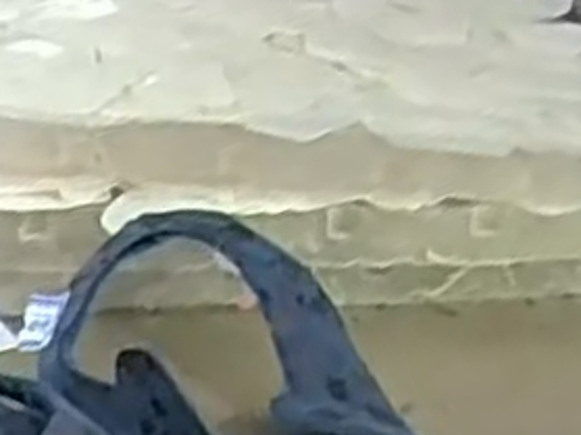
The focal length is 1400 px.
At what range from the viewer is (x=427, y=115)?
788mm

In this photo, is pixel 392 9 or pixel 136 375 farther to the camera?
pixel 392 9

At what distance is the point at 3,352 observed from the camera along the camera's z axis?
0.707 m

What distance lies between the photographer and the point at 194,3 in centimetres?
93.3

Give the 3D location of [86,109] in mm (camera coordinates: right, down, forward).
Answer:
(-109, -58, 751)

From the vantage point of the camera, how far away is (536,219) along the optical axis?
2.605 feet

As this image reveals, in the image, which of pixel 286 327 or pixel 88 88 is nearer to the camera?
pixel 286 327

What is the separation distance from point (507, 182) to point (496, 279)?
0.217ft

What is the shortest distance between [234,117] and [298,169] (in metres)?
0.045

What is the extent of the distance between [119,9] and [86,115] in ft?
0.640

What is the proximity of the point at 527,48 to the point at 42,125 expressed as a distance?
0.365m

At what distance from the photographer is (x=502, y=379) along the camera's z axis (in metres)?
0.785

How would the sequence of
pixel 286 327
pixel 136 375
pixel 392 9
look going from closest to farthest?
1. pixel 136 375
2. pixel 286 327
3. pixel 392 9

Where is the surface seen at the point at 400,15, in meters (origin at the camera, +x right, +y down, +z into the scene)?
(0.075, -0.138, 0.953)

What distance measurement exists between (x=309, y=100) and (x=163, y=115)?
91mm

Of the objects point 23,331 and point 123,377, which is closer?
point 123,377

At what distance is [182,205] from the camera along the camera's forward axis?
759 mm

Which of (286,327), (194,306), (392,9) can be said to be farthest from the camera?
(392,9)

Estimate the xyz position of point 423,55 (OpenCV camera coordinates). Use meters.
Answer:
(0.084, -0.103, 0.882)

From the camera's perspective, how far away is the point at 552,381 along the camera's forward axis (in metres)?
0.800

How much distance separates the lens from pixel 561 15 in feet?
3.341

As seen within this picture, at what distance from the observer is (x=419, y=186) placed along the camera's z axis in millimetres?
777

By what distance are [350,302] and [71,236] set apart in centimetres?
16.1
